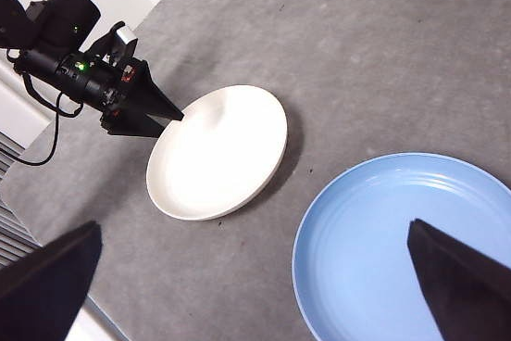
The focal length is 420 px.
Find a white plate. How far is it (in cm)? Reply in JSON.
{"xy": [213, 159], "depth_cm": 53.7}
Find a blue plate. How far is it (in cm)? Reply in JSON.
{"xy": [363, 306], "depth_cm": 35.7}
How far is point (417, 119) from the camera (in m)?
0.441
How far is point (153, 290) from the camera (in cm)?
46.7
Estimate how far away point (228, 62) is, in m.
0.652
